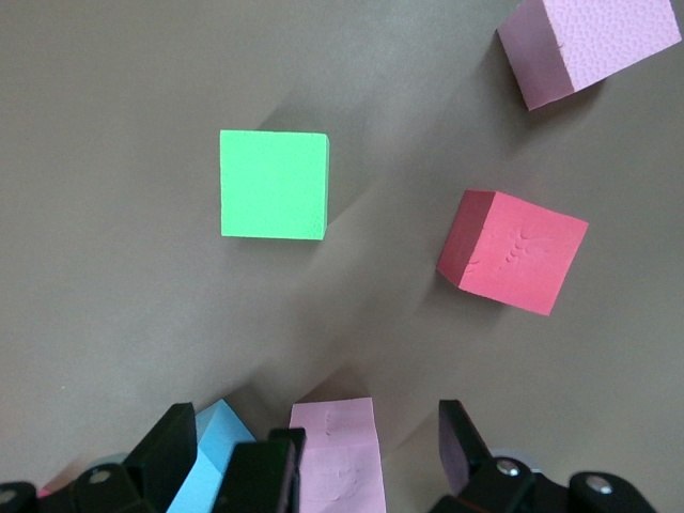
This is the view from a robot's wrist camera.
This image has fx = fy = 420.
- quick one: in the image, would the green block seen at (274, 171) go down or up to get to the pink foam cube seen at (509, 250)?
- down
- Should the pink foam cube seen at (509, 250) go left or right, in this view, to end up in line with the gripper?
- left
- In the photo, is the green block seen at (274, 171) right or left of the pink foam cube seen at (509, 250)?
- left
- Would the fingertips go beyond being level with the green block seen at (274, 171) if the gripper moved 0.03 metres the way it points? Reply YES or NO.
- NO
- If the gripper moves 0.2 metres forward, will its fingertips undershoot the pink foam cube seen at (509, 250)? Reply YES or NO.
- NO
